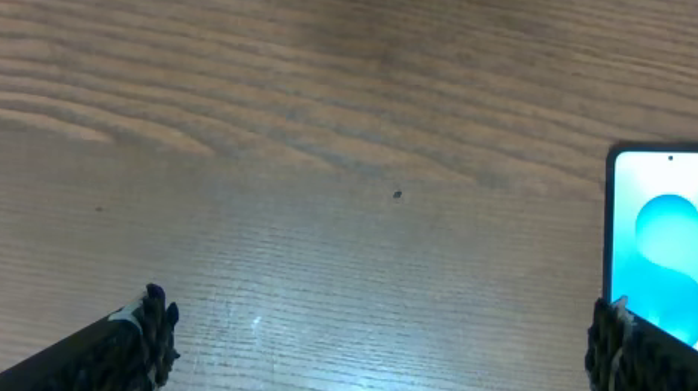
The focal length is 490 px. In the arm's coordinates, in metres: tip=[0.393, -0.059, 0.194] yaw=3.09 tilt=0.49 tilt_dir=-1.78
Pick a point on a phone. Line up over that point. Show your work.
Phone: pixel (667, 177)
Where the gripper would land: (355, 225)
Error right in the image ≈ 0.193 m
Error up in the image ≈ 0.031 m
Image right, in the arm's axes = (cos(yaw), sin(yaw)) = (cos(3.09), sin(3.09)) = (-0.999, 0.052)
Image up, in the arm's axes = (-sin(yaw), cos(yaw)) = (-0.052, -0.999)
Move = error right × image right + error up × image up = 0.193 × (-0.999, 0.052) + 0.031 × (-0.052, -0.999) = (-0.194, -0.021) m
Goal = tip + move = (0.393, -0.059) + (-0.194, -0.021) = (0.199, -0.080) m
Length of the move = √((-0.194)² + (-0.021)²) = 0.195 m
Lined up before the move (within 0.02 m)? 0.195 ≥ 0.02, so no
